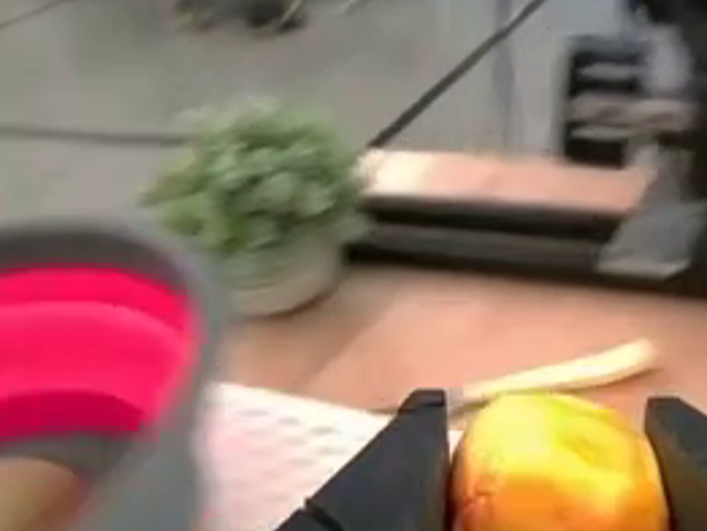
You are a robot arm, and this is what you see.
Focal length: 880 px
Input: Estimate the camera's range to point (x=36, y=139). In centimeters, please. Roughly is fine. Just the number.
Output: 377
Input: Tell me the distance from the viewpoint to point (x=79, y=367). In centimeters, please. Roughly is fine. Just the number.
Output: 31
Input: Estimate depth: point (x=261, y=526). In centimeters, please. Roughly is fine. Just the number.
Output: 28
